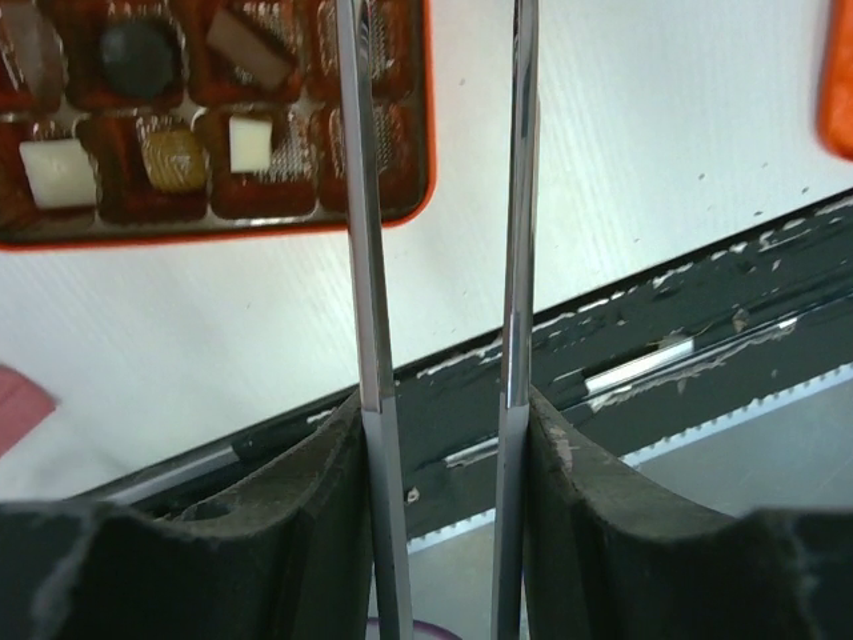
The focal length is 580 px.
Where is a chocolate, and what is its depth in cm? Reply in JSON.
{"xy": [137, 46], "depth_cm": 21.5}
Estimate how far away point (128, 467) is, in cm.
33.1
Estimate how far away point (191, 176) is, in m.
0.245
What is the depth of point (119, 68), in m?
0.220
